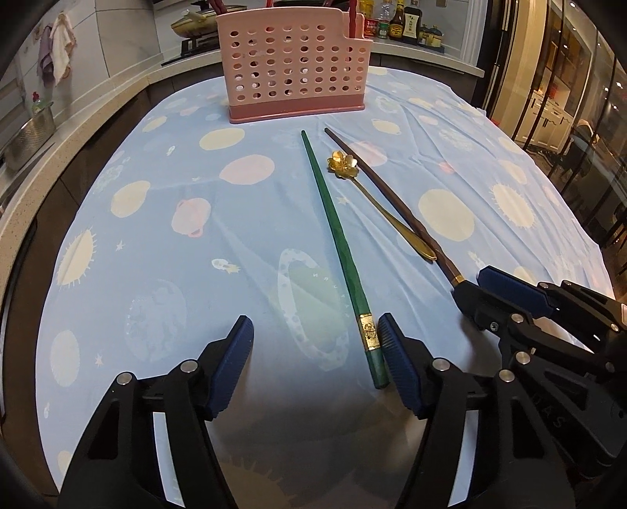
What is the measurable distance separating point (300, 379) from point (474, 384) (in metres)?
0.08

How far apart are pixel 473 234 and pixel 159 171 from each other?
299 millimetres

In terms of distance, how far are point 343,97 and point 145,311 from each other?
1.034ft

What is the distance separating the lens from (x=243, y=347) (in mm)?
101

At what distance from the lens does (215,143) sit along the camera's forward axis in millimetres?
226

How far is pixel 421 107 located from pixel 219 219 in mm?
355

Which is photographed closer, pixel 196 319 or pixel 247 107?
pixel 196 319

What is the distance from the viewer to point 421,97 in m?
0.35

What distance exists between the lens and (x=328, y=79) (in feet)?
0.78

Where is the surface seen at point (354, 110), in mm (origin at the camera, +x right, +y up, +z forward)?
(53, 191, 277)

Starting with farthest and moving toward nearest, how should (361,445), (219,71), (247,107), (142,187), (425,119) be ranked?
(219,71) → (425,119) → (247,107) → (142,187) → (361,445)

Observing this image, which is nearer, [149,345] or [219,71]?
[149,345]

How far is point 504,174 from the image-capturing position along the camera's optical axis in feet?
0.71

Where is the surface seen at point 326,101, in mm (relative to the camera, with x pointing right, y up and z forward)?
(15, 194, 263)

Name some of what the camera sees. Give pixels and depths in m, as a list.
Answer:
- blue tablecloth [156,234]: 0.156 m
- green chopstick [339,242]: 0.151 m
- gold flower-headed spoon [376,199]: 0.177 m
- pink perforated utensil holder [294,63]: 0.210 m

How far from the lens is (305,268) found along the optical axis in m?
0.14

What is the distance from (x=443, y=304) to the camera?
0.422 ft

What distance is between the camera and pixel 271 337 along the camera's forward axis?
11.8 centimetres
